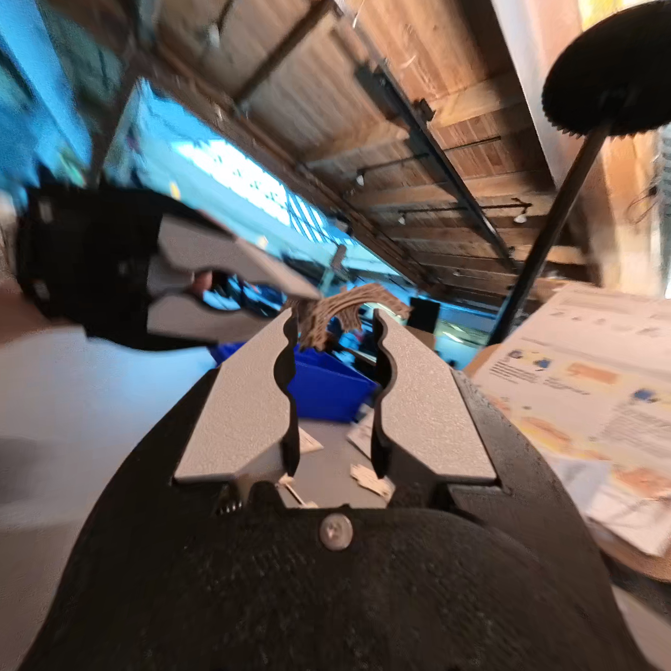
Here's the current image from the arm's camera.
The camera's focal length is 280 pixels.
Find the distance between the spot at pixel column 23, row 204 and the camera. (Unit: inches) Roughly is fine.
6 inches
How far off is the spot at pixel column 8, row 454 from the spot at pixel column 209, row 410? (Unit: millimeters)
255 millimeters
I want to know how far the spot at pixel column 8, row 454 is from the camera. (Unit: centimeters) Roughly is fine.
21 centimeters
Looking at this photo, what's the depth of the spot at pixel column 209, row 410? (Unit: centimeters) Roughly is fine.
8 centimeters
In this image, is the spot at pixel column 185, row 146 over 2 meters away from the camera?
Yep
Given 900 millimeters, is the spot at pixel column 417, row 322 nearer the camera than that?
Nope
